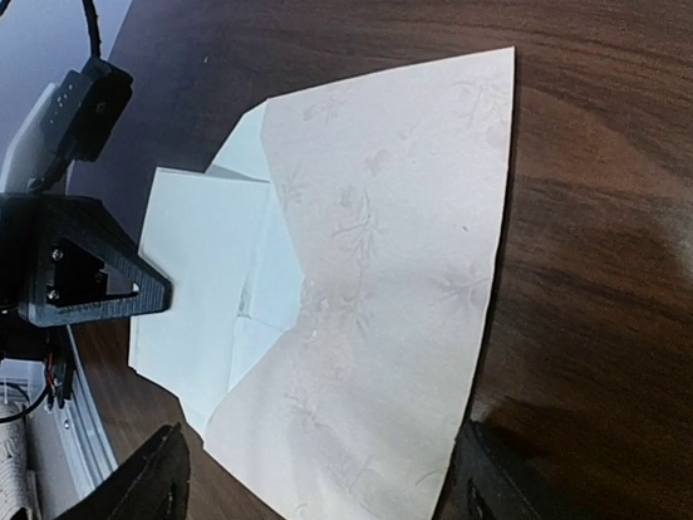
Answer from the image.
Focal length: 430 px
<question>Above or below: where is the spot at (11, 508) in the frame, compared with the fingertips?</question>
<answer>below</answer>
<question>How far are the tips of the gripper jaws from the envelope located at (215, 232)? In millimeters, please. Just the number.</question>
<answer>110</answer>
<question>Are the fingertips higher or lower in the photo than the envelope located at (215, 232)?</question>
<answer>lower</answer>
